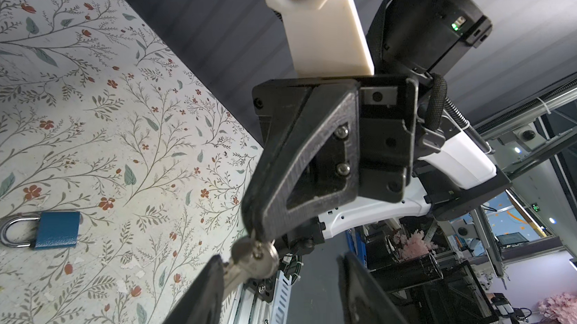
Which side of the blue padlock, right or left in the image, would need padding to protect it from a sideways knock against the silver key at (254, 257)?
right
For someone standing in front of the camera and facing it, is the blue padlock to their right or left?
right
If the camera's view of one object were obstructed by the other after lining them up, which would be doing the obstructing, the blue padlock or the silver key at (254, 257)?
the silver key
